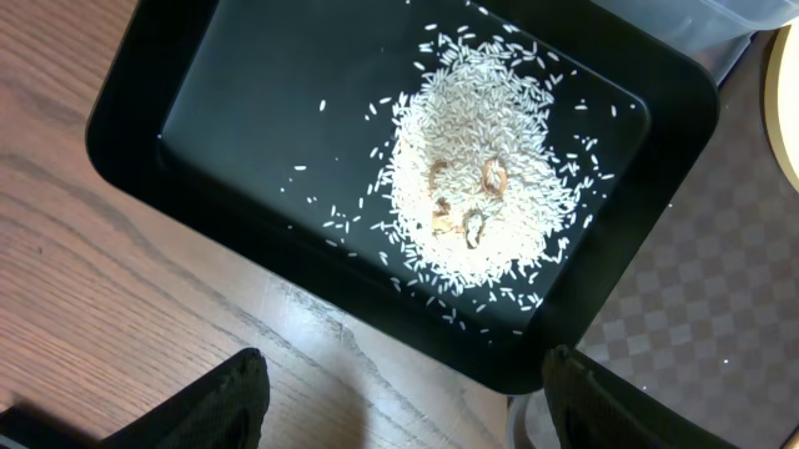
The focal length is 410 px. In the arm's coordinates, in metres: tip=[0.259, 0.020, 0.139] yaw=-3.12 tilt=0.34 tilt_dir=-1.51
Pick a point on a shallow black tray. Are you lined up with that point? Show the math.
Shallow black tray: pixel (206, 125)
Going straight down, the gripper lands at: (404, 253)
Gap right in the image ≈ -0.118 m
Gap up in the image ≈ 0.076 m
Image right, in the arm's axes = (cos(yaw), sin(yaw)) = (cos(-3.12), sin(-3.12)) = (-1.000, -0.022)
Image up, in the arm's axes = (-sin(yaw), cos(yaw)) = (0.022, -1.000)
Move = gap right × image right + gap up × image up = -0.118 × (-1.000, -0.022) + 0.076 × (0.022, -1.000) = (0.120, -0.073) m
New position = tip + move = (0.259, 0.020) + (0.120, -0.073) = (0.379, -0.053) m
Distance to move = √(0.120² + (-0.073)²) = 0.140 m
Lined up (within 0.02 m)? 0.140 ≥ 0.02, so no
